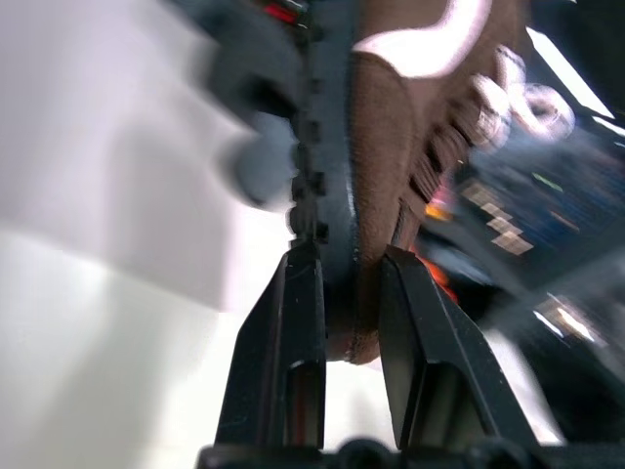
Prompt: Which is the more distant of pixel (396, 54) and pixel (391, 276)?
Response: pixel (396, 54)

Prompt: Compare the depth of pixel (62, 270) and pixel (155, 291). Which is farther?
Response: pixel (155, 291)

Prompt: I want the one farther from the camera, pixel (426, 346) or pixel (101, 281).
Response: pixel (101, 281)

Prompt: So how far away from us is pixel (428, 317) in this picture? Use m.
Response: 0.069

